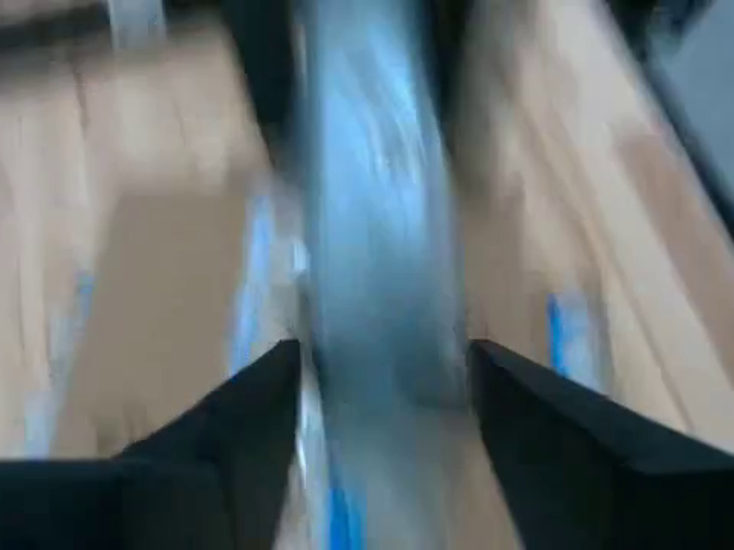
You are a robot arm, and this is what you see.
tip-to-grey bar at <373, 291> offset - Left 4 millimeters, up 12 millimeters, forward 14 millimeters.
